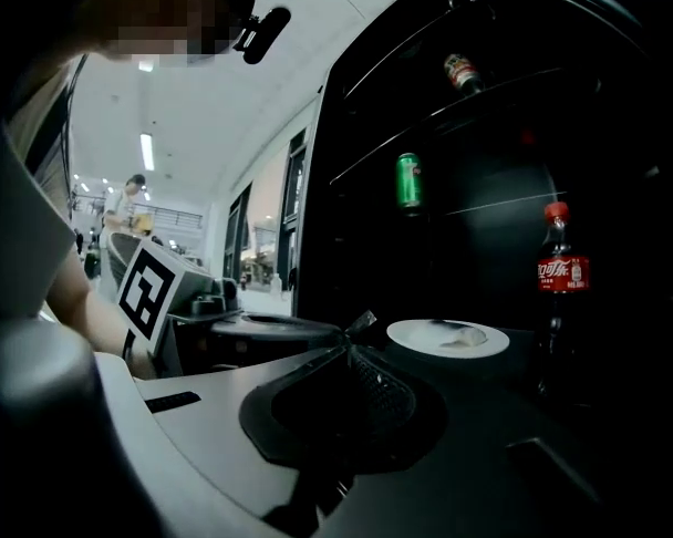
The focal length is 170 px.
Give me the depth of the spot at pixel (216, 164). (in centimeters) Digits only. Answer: 290.2
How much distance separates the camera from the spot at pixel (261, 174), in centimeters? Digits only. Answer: 226.2
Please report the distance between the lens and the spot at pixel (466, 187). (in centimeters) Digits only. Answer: 23.2
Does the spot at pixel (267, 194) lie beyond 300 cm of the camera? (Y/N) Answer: N
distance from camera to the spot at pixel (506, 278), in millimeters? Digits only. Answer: 188
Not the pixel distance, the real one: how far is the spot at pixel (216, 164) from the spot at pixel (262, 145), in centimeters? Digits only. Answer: 158.3
